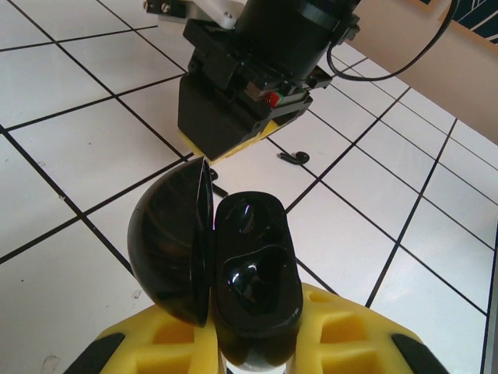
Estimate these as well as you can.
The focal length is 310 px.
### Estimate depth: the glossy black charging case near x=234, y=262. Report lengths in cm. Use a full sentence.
The depth of the glossy black charging case near x=234, y=262 is 7.4cm.

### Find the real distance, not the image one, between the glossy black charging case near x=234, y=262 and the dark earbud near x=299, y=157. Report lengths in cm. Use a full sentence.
A string stretched from the glossy black charging case near x=234, y=262 to the dark earbud near x=299, y=157 would measure 26.5cm.

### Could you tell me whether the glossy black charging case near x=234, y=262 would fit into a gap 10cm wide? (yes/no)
yes

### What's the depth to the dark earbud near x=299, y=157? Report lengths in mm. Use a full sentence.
The distance from the camera to the dark earbud near x=299, y=157 is 327mm.

